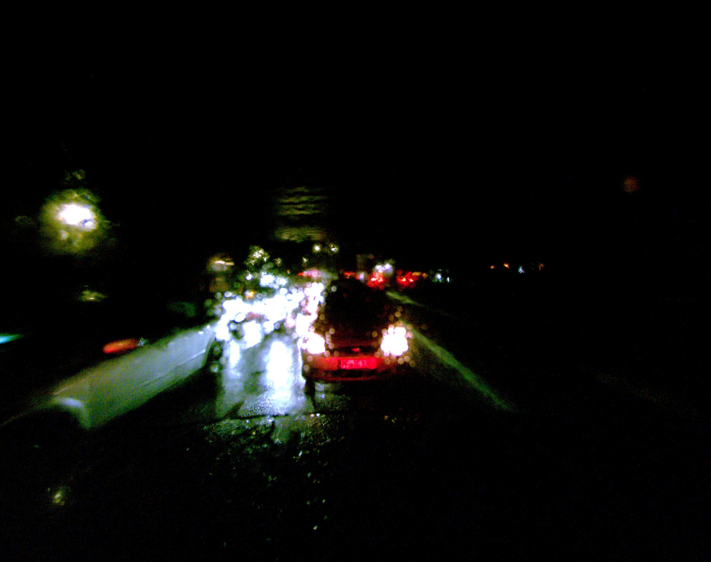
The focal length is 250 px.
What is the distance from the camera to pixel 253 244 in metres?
23.7

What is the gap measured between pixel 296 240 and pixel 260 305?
48.2ft

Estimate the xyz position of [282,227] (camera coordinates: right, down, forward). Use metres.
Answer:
(-4.72, -3.48, 16.57)

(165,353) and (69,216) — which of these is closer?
(165,353)

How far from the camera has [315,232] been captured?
18.7m

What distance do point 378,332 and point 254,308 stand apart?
18.1 ft

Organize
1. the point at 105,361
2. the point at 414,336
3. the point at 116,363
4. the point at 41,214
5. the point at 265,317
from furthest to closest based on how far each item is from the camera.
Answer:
the point at 41,214 → the point at 265,317 → the point at 414,336 → the point at 105,361 → the point at 116,363

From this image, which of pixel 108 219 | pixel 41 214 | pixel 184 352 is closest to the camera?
pixel 184 352

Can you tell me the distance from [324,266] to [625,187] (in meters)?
67.2

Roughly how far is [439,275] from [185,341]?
62.9 metres

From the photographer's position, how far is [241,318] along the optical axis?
8.02 meters

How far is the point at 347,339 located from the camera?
368 cm

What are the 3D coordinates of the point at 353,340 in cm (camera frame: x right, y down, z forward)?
(-3, 86, 370)

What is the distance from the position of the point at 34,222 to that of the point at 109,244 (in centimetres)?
304

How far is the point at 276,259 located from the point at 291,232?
5999 cm

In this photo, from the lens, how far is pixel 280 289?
987 cm

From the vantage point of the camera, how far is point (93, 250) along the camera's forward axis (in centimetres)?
1172

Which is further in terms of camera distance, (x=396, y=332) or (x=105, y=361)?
(x=396, y=332)

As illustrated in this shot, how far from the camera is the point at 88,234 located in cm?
1158

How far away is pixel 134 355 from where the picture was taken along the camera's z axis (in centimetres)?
263

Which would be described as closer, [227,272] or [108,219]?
[108,219]

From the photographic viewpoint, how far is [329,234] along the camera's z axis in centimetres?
1942

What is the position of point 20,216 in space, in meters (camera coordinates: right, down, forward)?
(-11.96, -2.31, 9.12)
